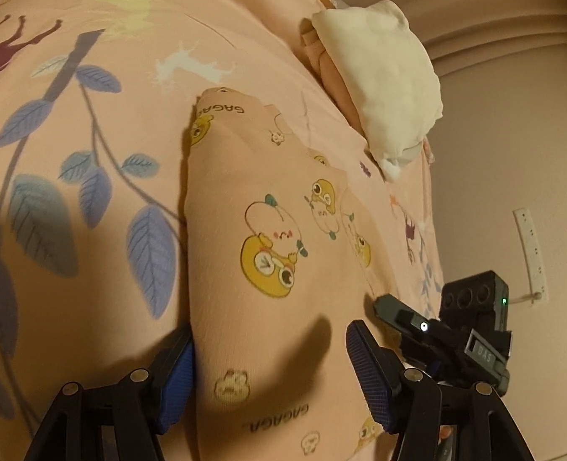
Q1. Say the depth of the spot at (72, 205). Answer in a sentence.
A1. The spot at (72, 205) has a depth from the camera of 3.0 inches.

Q2. When you look at this picture and think about how far things are from the camera, which would you say is nearer, the pink bedspread seen at (71, 179) or the folded peach garment seen at (277, 263)? Answer in a sentence.
A2. The pink bedspread seen at (71, 179) and the folded peach garment seen at (277, 263) differ in depth, and the closer of them is the pink bedspread.

Q3. What's the distance to the spot at (211, 246) from the camera position? Answer in a sentence.
A3. In this image, the depth of the spot at (211, 246) is roughly 4.0 inches.

Q4. Find which of the spot at (449, 210) and the spot at (490, 328) lies farther from the camera. Answer in a sentence.
A4. Between the spot at (490, 328) and the spot at (449, 210), the one that lies farther from the camera is the spot at (449, 210).

Q5. I need to know which of the spot at (338, 371) and the spot at (440, 142) is farther from the camera. Answer in a sentence.
A5. As for the spot at (338, 371) and the spot at (440, 142), the farther away is the spot at (440, 142).

Q6. Now find how far the pink bedspread seen at (71, 179) is from the folded peach garment seen at (277, 263). Answer in a sentence.
A6. A straight line from the folded peach garment seen at (277, 263) to the pink bedspread seen at (71, 179) would be 3.9 inches long.

Q7. distance from camera to the spot at (268, 190)? Tell me briefly.
A7. The camera depth at the spot at (268, 190) is 5.2 inches.

Q8. How distant is the spot at (490, 328) from the spot at (440, 142)? Answer in a sentence.
A8. The actual distance between the spot at (440, 142) and the spot at (490, 328) is close to 49.2 inches.

